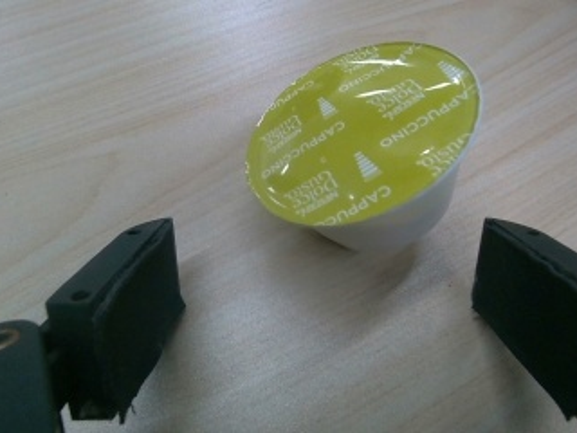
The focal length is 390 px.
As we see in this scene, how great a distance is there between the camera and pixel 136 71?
151mm

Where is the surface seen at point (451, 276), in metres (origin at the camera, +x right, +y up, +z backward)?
(0.046, -0.017, -0.110)

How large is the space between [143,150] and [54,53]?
6.7 centimetres

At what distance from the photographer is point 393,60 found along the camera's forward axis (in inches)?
3.70

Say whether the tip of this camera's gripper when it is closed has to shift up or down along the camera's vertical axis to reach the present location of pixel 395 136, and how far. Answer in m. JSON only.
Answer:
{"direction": "up", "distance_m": 0.025}

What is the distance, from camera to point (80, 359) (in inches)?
2.50

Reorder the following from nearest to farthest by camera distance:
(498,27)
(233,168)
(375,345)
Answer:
1. (375,345)
2. (233,168)
3. (498,27)

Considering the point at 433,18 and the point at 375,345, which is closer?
the point at 375,345

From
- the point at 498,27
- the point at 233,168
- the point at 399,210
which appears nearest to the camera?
the point at 399,210

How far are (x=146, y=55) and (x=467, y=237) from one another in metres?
0.14

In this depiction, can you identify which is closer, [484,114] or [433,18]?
[484,114]

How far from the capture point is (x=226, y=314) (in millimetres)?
106

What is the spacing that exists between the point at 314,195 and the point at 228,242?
0.04 m

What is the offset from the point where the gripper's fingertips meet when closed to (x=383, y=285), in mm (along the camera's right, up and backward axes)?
(17, -12, 4)

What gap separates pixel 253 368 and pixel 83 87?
12.1 cm

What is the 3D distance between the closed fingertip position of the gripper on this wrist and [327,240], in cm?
0.3

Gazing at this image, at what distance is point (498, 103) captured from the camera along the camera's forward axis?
0.464 ft

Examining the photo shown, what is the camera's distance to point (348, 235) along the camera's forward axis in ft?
0.29

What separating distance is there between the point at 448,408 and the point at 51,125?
15.3 centimetres

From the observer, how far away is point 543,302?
0.07m

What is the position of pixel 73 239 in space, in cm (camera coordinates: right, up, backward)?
(-6.5, -0.7, -11.7)

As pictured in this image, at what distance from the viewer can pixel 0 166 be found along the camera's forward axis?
0.425 ft

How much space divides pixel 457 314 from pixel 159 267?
0.255ft

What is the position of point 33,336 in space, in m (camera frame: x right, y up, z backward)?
(-0.040, -0.019, -0.061)

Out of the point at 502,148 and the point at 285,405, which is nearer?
the point at 285,405

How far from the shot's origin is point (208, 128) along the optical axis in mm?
137

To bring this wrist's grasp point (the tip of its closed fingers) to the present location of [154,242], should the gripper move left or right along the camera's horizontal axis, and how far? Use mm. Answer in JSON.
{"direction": "left", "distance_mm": 38}
